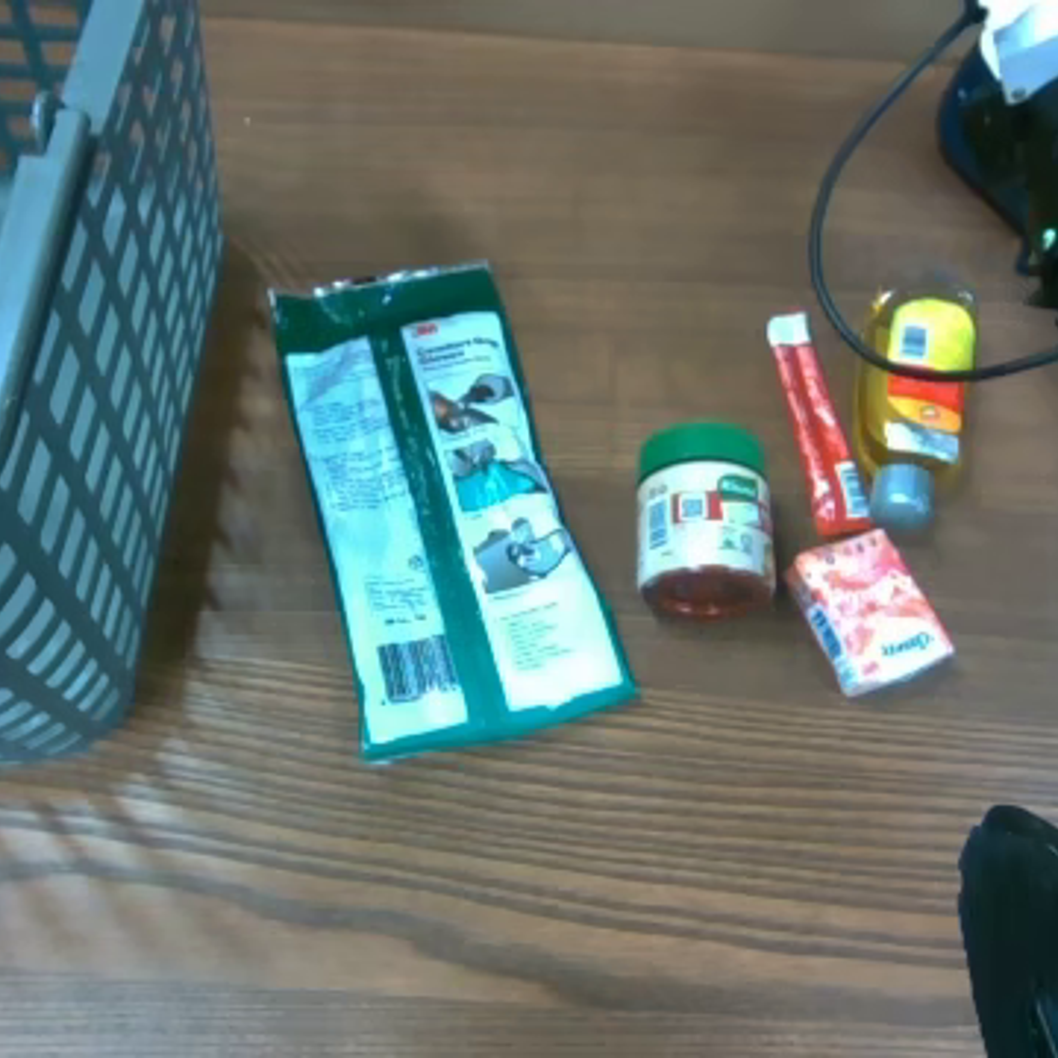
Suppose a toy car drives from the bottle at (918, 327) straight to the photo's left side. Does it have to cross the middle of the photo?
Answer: yes
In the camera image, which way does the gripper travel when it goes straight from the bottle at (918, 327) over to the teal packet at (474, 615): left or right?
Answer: left
